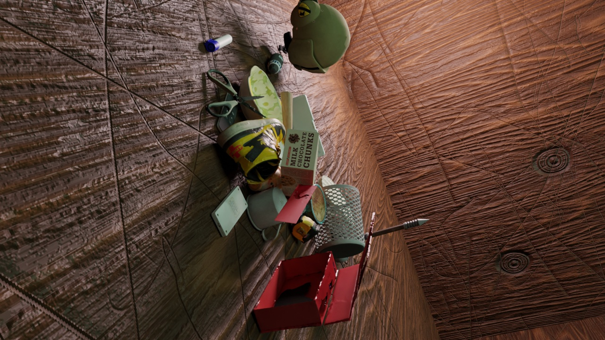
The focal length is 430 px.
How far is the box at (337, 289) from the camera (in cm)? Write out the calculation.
Edge pixels: (359, 201), (259, 330)
Actual span ~ 32.6 cm
Apparent span = sqrt((359 - 259)**2 + (330 - 201)**2) = 163 px
Distance from the camera = focal length * actual span / apparent span = 430 * 32.6 / 163 = 86.0 cm
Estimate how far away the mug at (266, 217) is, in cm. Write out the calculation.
Edge pixels: (267, 189), (267, 241)
Actual span ~ 11.5 cm
Apparent span = 241 - 189 = 52 px
Distance from the camera = focal length * actual span / apparent span = 430 * 11.5 / 52 = 95.1 cm
